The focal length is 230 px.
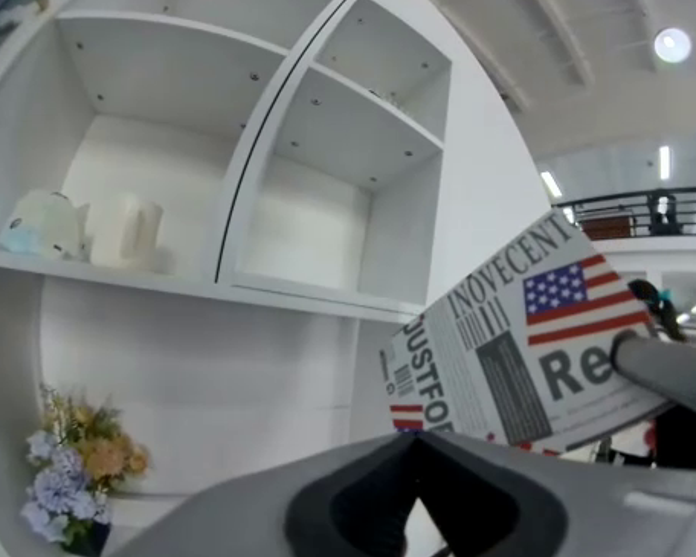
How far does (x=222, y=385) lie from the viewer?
0.41 metres

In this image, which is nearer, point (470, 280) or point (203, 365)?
point (470, 280)

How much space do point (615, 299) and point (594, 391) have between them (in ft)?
0.20

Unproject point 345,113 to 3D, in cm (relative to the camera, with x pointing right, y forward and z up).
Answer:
(-1.5, 35.3, 27.0)

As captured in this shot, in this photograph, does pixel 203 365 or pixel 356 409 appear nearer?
pixel 203 365

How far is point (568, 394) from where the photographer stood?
0.284 feet

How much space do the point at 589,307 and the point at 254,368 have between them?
1.696ft

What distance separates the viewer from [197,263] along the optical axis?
1.382 ft

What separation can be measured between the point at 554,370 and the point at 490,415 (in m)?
0.06

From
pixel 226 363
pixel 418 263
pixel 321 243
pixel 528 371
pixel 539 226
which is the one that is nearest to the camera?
pixel 528 371

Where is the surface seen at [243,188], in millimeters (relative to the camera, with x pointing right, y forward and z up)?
(-111, 240, 95)

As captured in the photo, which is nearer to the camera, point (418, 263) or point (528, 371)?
point (528, 371)

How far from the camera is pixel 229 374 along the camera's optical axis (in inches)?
16.68

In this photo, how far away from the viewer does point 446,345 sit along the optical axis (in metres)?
0.17

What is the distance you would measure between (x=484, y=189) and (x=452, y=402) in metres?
0.94

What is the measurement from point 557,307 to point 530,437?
0.09 meters

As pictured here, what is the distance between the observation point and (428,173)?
1.296 ft

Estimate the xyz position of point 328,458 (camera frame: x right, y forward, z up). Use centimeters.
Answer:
(-1.1, 7.2, -6.6)

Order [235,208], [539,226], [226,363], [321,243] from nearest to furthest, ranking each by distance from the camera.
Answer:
1. [539,226]
2. [235,208]
3. [226,363]
4. [321,243]

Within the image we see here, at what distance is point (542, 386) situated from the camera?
10.1 centimetres

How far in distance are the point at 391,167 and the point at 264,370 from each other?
489 millimetres

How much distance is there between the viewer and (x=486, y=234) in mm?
796

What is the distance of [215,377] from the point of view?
41.2cm
